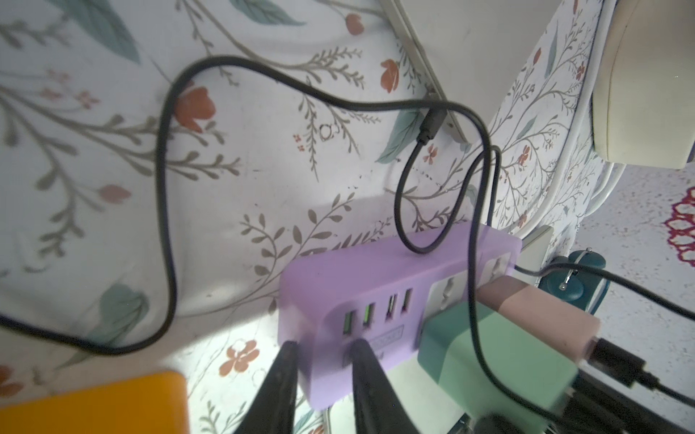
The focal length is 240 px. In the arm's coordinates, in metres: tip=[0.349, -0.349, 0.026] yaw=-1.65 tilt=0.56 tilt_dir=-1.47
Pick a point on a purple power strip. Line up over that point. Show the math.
Purple power strip: at (375, 281)
Spot straight below the gripper: (331, 352)
Gap right in the image ≈ 0.020 m
Gap up in the image ≈ 0.025 m
Image right, in the arm's axes = (cos(yaw), sin(yaw)) = (cos(-1.65), sin(-1.65)) = (-0.079, -0.997)
Image up, in the arm's axes = (-sin(yaw), cos(yaw)) = (0.997, -0.079)
Move = gap right × image right + gap up × image up = 0.020 × (-0.079, -0.997) + 0.025 × (0.997, -0.079) = (0.023, -0.022) m
New position = tip + move = (0.349, -0.349) + (0.023, -0.022) = (0.372, -0.371) m
Length of the move = √(0.023² + (-0.022)²) = 0.032 m
Lined up to begin with (within 0.02 m)? 0.032 ≥ 0.02, so no
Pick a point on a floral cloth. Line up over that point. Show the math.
Floral cloth: at (283, 172)
Spot straight below the gripper: (331, 352)
Gap right in the image ≈ -0.005 m
Gap up in the image ≈ 0.064 m
Image right, in the arm's axes = (cos(yaw), sin(yaw)) = (cos(-1.65), sin(-1.65)) = (-0.079, -0.997)
Image up, in the arm's axes = (-sin(yaw), cos(yaw)) = (0.997, -0.079)
Move = gap right × image right + gap up × image up = -0.005 × (-0.079, -0.997) + 0.064 × (0.997, -0.079) = (0.064, 0.000) m
New position = tip + move = (0.349, -0.349) + (0.064, 0.000) = (0.413, -0.349) m
Length of the move = √(0.064² + 0.000²) = 0.064 m
Lined up to begin with (within 0.02 m)? 0.064 ≥ 0.02, so no
